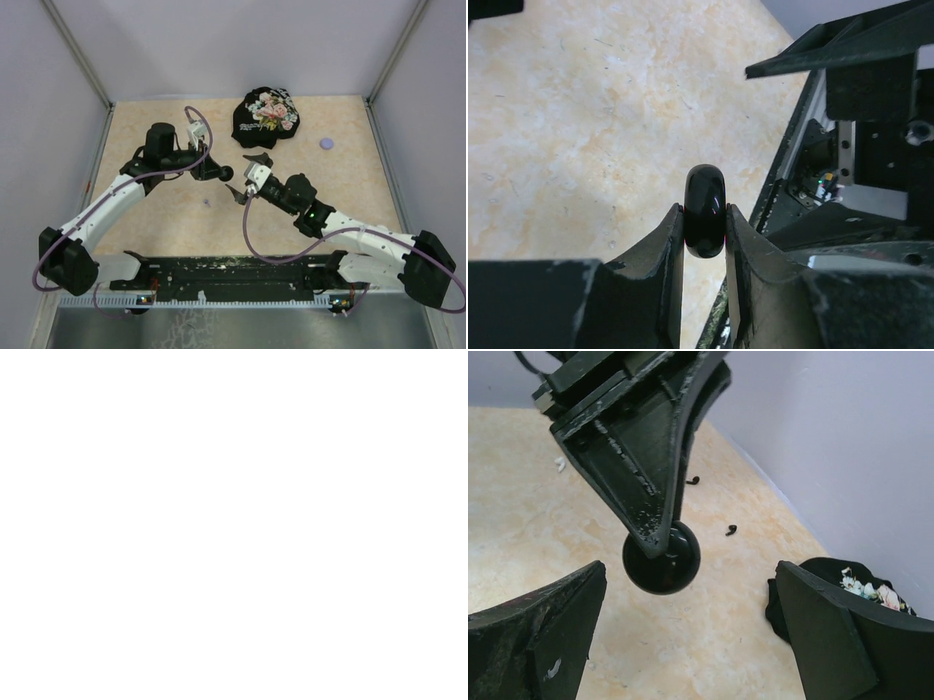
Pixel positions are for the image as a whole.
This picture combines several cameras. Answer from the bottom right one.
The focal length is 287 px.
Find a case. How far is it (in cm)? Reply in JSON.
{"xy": [663, 559], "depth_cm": 16.7}
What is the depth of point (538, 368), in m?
0.579
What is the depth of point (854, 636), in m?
0.077
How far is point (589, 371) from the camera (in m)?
0.131
